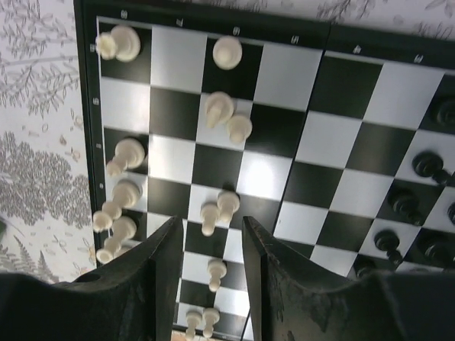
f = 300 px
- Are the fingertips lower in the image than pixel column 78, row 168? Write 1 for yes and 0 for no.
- 1.
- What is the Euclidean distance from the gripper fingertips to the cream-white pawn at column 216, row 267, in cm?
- Around 10.0 cm, I'd say.
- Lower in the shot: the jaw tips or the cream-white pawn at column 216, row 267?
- The cream-white pawn at column 216, row 267 is lower in the shot.
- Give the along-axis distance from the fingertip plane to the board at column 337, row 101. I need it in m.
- It's 0.065 m.
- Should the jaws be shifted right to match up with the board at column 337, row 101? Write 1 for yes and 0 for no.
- 1
